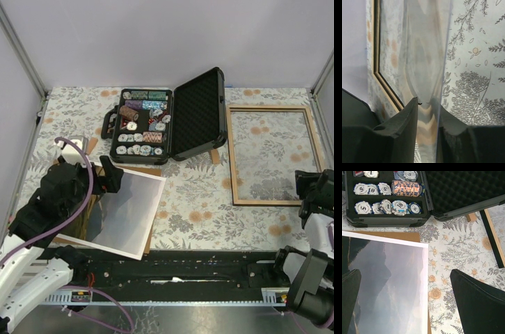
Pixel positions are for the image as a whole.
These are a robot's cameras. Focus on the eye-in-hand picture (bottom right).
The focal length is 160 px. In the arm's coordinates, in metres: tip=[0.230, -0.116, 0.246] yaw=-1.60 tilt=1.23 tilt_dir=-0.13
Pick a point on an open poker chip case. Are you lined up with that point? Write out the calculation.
Open poker chip case: at (472, 188)
Where the gripper would land if lowered straight down: (379, 291)
Gap right in the picture: about 0.206 m
Gap up in the picture: about 0.252 m
Picture right, in the arm's axes = (cos(yaw), sin(yaw)) = (cos(-1.60), sin(-1.60)) = (-0.029, -1.000)
Picture up, in the arm's axes = (-sin(yaw), cos(yaw)) = (1.000, -0.029)
Move = gap right * picture right + gap up * picture up = 0.206 * (-0.029, -1.000) + 0.252 * (1.000, -0.029) = (0.246, -0.213) m
Target = tip + move = (0.230, -0.116) + (0.246, -0.213) = (0.476, -0.329) m
Length of the move = sqrt(0.246^2 + (-0.213)^2) = 0.325 m
Lined up (within 0.02 m)? 0.325 >= 0.02, so no
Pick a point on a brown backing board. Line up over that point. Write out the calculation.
Brown backing board: at (399, 236)
Where the gripper would land if lowered straight down: (379, 291)
Gap right in the picture: about 0.044 m
Gap up in the picture: about 0.145 m
Picture right, in the arm's axes = (cos(yaw), sin(yaw)) = (cos(-1.60), sin(-1.60)) = (-0.029, -1.000)
Picture up, in the arm's axes = (-sin(yaw), cos(yaw)) = (1.000, -0.029)
Move = gap right * picture right + gap up * picture up = 0.044 * (-0.029, -1.000) + 0.145 * (1.000, -0.029) = (0.144, -0.048) m
Target = tip + move = (0.230, -0.116) + (0.144, -0.048) = (0.374, -0.164) m
Length of the move = sqrt(0.144^2 + (-0.048)^2) = 0.152 m
Lined up before the move (within 0.02 m)? 0.152 >= 0.02, so no
